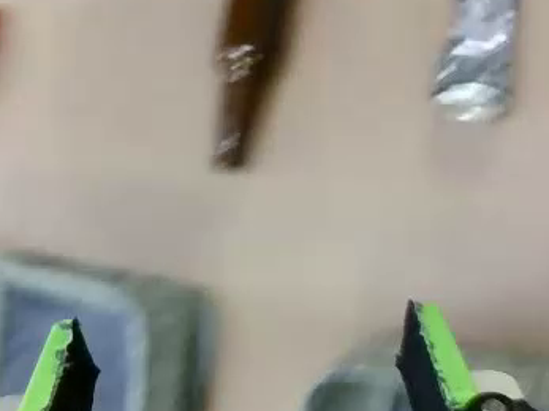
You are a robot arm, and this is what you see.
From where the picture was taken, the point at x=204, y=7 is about 49.0 cm away.
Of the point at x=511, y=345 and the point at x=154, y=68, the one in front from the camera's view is the point at x=511, y=345.
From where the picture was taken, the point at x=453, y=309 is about 38.0 cm away.
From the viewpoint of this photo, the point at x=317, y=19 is 46.2 cm away.
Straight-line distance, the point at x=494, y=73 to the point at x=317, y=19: 16.3 cm.
